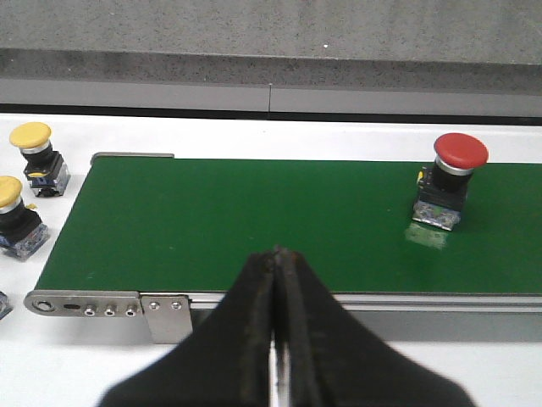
Query: Which is nearest the camera out of the point at column 9, row 315 and the point at column 135, row 310?
A. the point at column 135, row 310
B. the point at column 9, row 315
Result: A
Query: Can you measure the point at column 437, row 266 to the point at column 509, row 52?
A. 362 mm
B. 651 mm
Result: A
Query: Does the camera see the point at column 88, row 147 from a shorter distance than the point at column 437, row 266?
A. Yes
B. No
Result: B
Query: how far away is the point at column 509, row 52 from the camera in this shot
A. 1464 mm
B. 535 mm
C. 885 mm
Result: B
Query: What's the distance to the point at column 189, row 90 from the camera position?
A. 268 mm
B. 550 mm
C. 788 mm
D. 384 mm
Result: B
Query: How much distance separates the camera from the point at column 232, row 181?
A. 126 mm
B. 385 mm
C. 675 mm
D. 220 mm
Result: B
